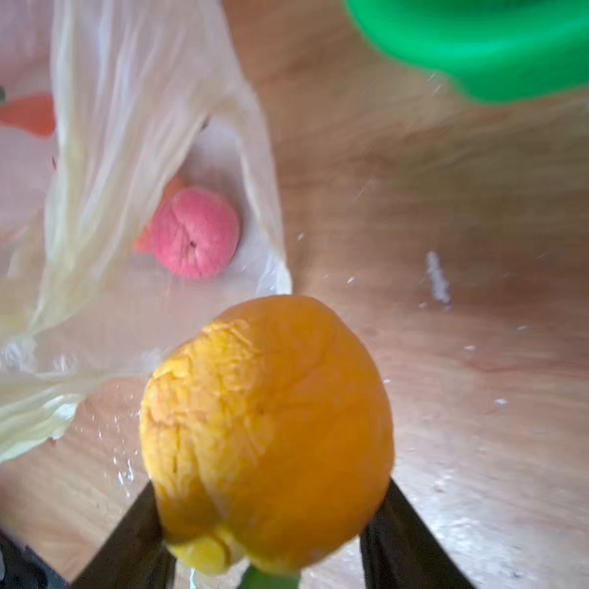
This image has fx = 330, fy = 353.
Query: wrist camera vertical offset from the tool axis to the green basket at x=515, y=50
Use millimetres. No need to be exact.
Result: 103 up
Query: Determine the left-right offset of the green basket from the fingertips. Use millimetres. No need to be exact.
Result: 70 right
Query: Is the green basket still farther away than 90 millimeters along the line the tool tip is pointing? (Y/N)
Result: N.
